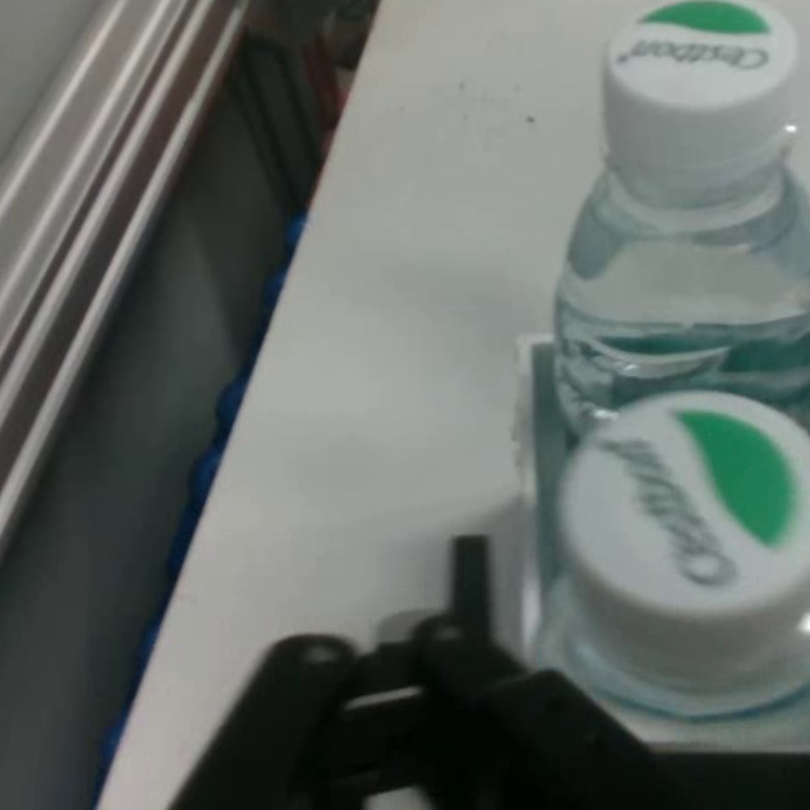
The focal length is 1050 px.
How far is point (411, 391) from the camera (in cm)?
38.1
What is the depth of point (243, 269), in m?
0.821
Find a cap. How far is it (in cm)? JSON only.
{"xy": [699, 73], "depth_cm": 16.9}
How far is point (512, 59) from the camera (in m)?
0.494
